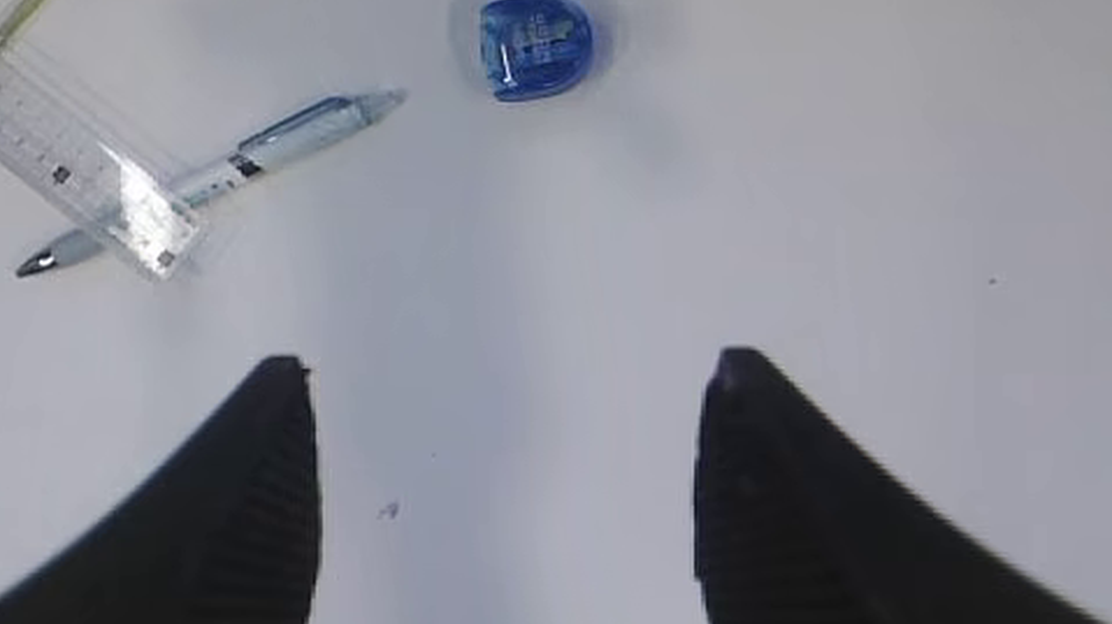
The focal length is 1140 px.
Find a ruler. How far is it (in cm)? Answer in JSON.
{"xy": [22, 121], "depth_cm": 42.8}
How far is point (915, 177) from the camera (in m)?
0.40
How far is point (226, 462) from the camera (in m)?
0.09
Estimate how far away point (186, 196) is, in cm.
41.4
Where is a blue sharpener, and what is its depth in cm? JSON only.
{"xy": [535, 45], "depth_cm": 40.3}
